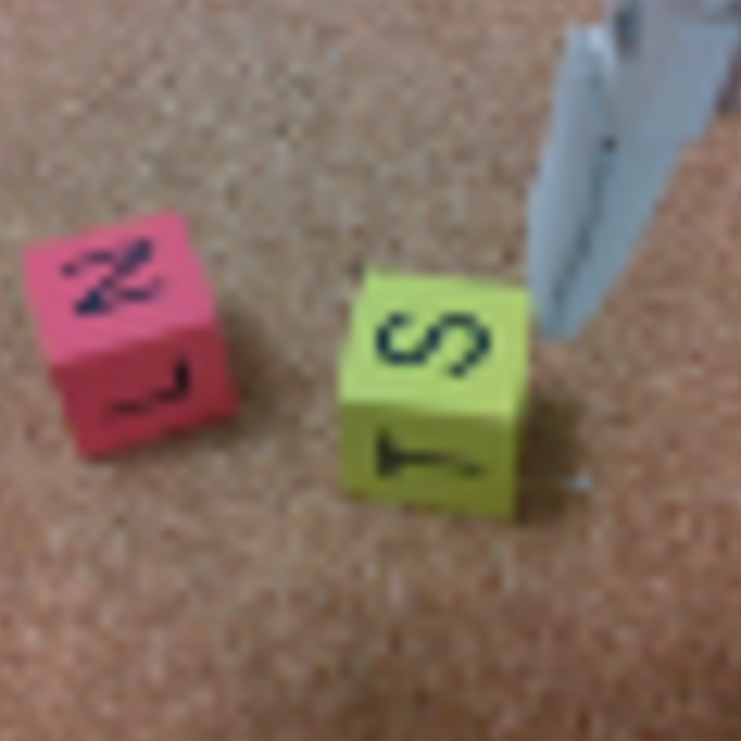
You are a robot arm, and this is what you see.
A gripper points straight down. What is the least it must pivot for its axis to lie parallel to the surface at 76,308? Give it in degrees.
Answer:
88
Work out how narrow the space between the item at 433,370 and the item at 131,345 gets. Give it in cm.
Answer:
2.4
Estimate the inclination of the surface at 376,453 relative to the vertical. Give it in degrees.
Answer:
2
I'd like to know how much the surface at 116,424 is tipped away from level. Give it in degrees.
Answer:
88
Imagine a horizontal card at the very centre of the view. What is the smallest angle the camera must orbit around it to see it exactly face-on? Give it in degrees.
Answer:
37
